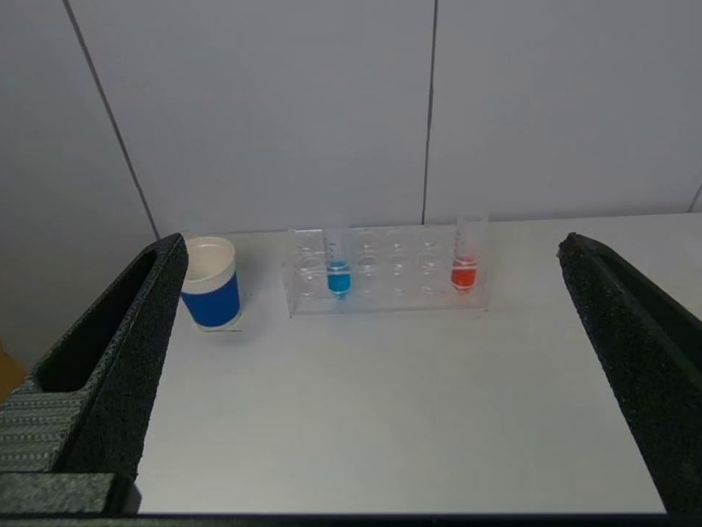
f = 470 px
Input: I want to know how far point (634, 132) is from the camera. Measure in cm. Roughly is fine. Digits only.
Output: 63
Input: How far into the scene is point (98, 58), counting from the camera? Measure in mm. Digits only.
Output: 543
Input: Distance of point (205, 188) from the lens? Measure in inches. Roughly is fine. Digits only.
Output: 27
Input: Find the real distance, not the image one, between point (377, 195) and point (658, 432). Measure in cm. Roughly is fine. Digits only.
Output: 62
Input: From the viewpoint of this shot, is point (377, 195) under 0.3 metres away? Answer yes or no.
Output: no
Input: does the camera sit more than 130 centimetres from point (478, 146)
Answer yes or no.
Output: no
